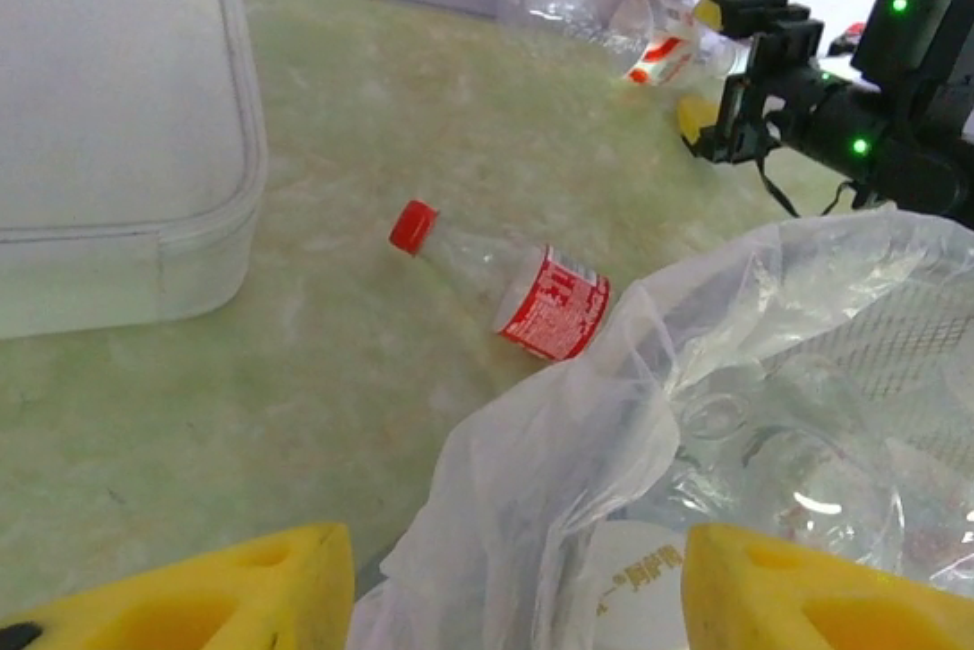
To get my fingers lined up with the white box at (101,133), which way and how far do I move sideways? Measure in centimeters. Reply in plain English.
The left/right displacement of the white box at (101,133) relative to the tool tip is 17.9 cm left.
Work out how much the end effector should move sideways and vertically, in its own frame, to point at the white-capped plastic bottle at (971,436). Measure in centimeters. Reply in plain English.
Aligning the claw with the white-capped plastic bottle at (971,436) in the gripper's own frame takes 12.4 cm right and 5.4 cm down.
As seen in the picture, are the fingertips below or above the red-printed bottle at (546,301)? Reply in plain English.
The fingertips appear below the red-printed bottle at (546,301) in the picture.
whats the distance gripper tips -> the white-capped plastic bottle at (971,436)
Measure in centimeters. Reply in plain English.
Straight-line range from the fingertips to the white-capped plastic bottle at (971,436): 15.8 cm.
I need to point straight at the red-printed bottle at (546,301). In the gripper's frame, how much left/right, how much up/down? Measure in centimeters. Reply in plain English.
In the end effector's frame, pointing the fingers straight at the red-printed bottle at (546,301) calls for a shift of 1.5 cm right and 12.8 cm down.
